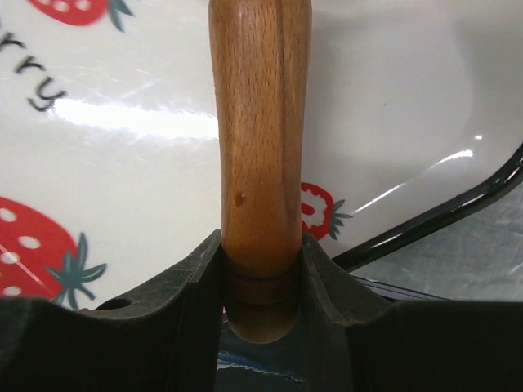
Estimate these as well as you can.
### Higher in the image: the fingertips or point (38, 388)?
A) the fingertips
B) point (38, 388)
A

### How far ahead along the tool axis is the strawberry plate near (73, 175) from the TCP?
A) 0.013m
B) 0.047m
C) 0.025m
C

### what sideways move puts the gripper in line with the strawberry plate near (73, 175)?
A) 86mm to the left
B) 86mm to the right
A

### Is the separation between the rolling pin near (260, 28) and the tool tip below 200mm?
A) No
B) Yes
B

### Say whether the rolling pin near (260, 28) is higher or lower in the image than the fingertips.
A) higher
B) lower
A

